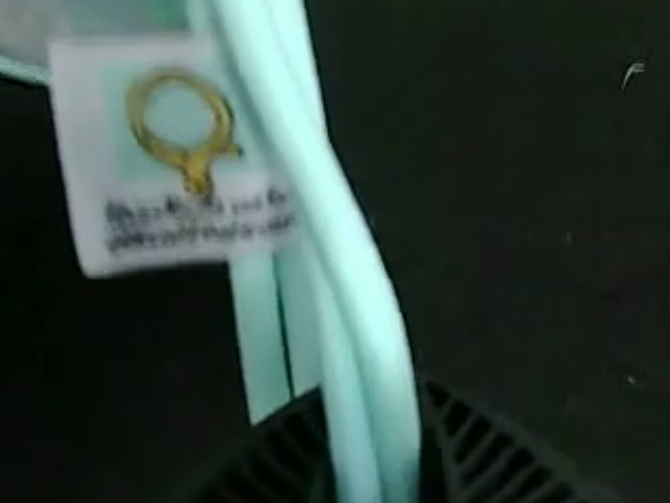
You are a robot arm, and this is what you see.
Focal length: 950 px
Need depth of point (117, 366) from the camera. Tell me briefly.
Judging by eye, point (117, 366) is 24.1 cm from the camera.
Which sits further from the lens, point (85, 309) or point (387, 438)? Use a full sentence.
Looking at point (387, 438) and point (85, 309), the one further back is point (85, 309).
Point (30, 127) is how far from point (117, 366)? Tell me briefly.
The distance from point (117, 366) to point (30, 127) is 6.8 cm.
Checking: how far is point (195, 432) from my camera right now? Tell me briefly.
The photo places point (195, 432) at a depth of 23.7 cm.
